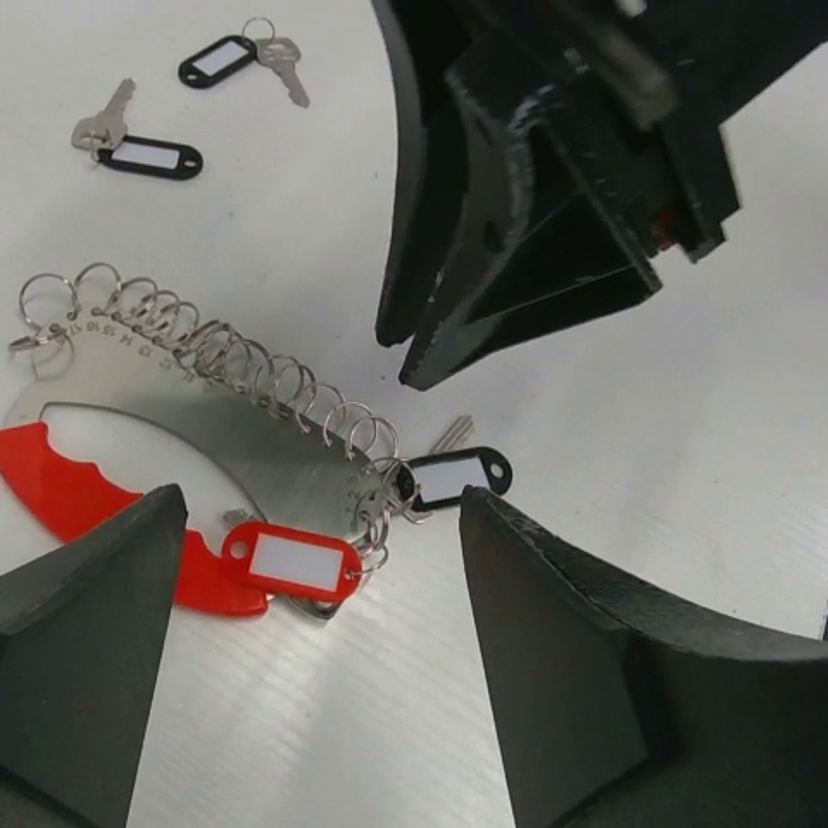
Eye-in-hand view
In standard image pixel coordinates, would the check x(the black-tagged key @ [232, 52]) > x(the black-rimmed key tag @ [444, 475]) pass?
no
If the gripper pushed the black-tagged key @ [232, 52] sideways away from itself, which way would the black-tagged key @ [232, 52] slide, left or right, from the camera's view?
left
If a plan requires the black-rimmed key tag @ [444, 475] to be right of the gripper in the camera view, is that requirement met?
yes
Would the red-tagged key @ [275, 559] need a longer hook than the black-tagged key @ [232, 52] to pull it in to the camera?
no
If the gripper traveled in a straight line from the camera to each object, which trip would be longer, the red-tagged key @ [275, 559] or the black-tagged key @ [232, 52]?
the black-tagged key
